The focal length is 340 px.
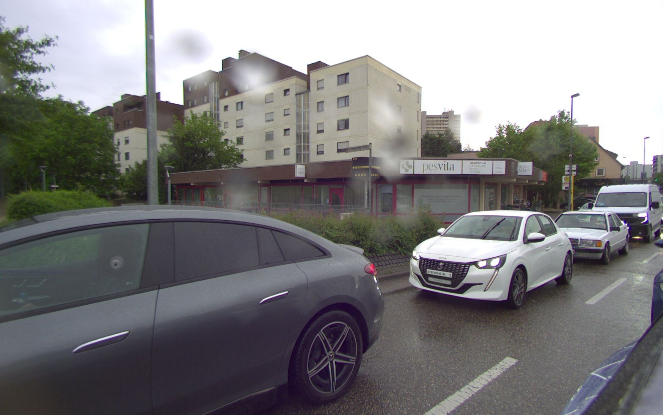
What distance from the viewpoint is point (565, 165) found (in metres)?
35.9

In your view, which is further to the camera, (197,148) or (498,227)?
(197,148)

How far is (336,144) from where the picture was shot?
43.3m

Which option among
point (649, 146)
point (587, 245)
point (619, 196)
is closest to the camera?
point (587, 245)

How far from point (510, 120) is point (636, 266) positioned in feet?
135

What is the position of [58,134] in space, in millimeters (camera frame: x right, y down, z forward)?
(-26678, -6596, 34041)

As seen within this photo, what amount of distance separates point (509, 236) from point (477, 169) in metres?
16.3

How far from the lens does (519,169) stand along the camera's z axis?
22.3m

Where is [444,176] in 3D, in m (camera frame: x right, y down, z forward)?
(7.44, -1.62, 21.75)

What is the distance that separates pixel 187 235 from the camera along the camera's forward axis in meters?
2.22

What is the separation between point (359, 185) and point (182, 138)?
25.8 m

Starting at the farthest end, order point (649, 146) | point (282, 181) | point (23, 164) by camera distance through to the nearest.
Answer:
point (649, 146) → point (23, 164) → point (282, 181)

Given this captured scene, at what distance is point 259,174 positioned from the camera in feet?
90.7

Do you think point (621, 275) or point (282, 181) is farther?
point (282, 181)

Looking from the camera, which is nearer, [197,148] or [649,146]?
[197,148]

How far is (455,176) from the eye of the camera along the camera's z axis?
21.8 meters

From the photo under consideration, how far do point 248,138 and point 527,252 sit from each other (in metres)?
52.3

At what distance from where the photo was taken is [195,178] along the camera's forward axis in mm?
33669

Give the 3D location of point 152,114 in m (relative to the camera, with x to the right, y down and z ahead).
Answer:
(-2.96, -1.45, 5.80)

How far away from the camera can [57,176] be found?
3687cm

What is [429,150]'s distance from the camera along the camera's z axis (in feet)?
227

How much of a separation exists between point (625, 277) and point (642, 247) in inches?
265

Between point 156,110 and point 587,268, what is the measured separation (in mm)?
10395
